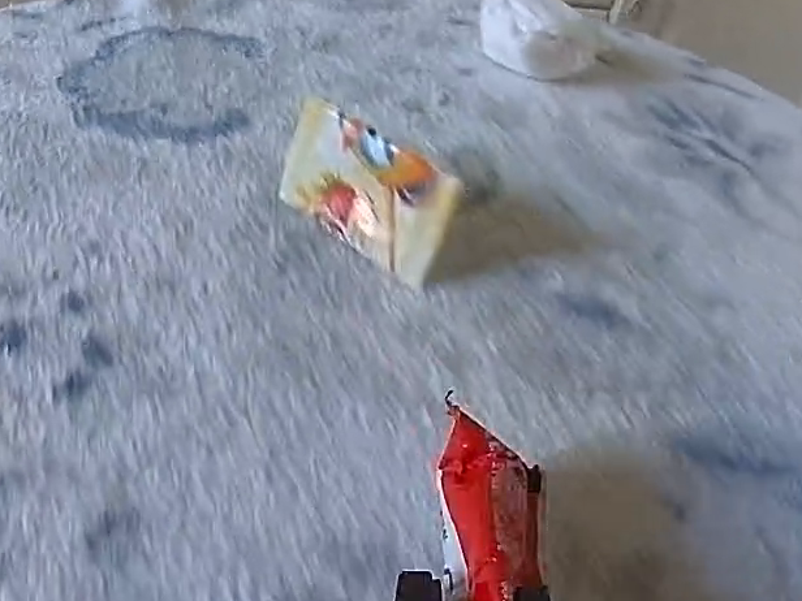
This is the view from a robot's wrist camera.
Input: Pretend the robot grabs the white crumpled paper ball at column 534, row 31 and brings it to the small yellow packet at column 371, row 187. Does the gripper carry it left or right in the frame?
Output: Left.
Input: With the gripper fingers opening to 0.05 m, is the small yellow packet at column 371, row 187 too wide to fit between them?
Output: No.
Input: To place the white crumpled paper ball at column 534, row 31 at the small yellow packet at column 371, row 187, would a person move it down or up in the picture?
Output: Down.
